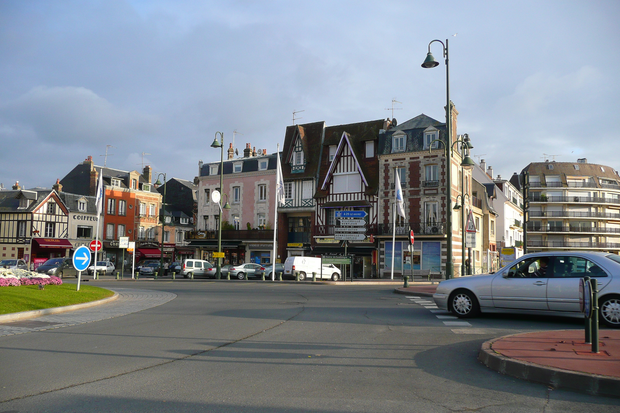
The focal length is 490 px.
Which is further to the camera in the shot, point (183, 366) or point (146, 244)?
point (146, 244)

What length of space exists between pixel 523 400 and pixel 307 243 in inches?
1551

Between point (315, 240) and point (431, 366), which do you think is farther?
point (315, 240)

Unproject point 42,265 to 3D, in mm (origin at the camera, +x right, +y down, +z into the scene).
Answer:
(-20133, 4480, 37031)

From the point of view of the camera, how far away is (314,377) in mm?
5816

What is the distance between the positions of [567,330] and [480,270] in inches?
1550

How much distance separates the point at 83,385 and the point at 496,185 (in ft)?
202

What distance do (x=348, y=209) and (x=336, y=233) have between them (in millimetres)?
12875

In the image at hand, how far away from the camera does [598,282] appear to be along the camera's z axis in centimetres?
916

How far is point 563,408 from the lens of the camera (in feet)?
15.2

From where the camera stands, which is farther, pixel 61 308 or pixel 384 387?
pixel 61 308

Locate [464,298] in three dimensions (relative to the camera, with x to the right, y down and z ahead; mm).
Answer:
(3406, 2036, 10852)

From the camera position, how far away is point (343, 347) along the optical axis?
7645mm

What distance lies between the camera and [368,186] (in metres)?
40.6

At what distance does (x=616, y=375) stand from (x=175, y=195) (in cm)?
6813

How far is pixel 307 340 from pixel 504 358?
3.32m

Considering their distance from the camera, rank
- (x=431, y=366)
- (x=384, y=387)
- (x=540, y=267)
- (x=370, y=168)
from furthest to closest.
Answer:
(x=370, y=168) > (x=540, y=267) > (x=431, y=366) > (x=384, y=387)

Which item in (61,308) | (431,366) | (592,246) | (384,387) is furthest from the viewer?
(592,246)

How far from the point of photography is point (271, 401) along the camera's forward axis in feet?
15.9

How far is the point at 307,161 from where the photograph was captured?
148 feet

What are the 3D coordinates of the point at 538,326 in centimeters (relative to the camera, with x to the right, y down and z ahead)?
(454, 238, 974)

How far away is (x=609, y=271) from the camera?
9.15 metres

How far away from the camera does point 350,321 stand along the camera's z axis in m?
10.6
